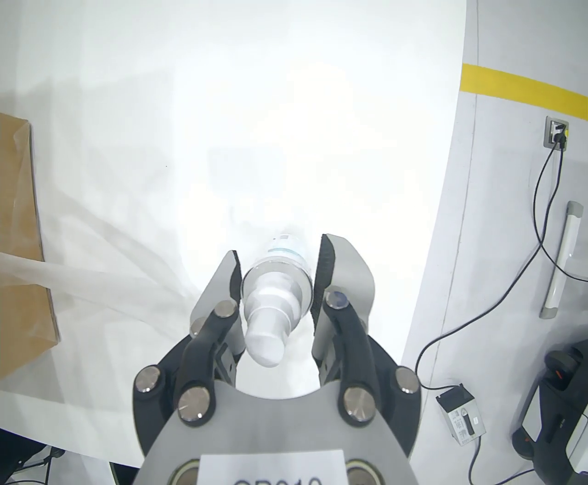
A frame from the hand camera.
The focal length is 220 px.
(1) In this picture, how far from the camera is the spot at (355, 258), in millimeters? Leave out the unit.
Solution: 105
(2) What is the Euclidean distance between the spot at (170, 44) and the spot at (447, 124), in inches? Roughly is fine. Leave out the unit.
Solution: 10
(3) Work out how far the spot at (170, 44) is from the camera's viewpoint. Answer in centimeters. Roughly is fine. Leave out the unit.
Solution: 18
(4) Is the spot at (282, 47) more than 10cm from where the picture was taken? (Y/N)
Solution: Y.
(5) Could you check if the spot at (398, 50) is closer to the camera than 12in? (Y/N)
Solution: Y.
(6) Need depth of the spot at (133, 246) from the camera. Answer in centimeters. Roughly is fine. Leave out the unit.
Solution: 21
